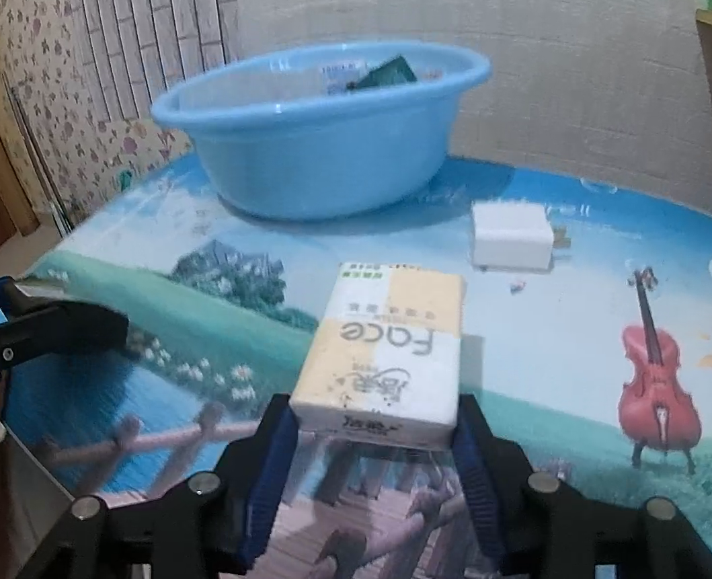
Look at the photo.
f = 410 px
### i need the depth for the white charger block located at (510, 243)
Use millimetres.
~209 mm

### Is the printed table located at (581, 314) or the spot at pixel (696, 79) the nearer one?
the printed table located at (581, 314)

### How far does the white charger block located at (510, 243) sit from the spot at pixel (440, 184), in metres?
~0.114 m

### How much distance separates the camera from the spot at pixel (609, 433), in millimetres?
~139 mm

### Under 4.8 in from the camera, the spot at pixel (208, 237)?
no

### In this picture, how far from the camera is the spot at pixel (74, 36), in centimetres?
~86.7 cm

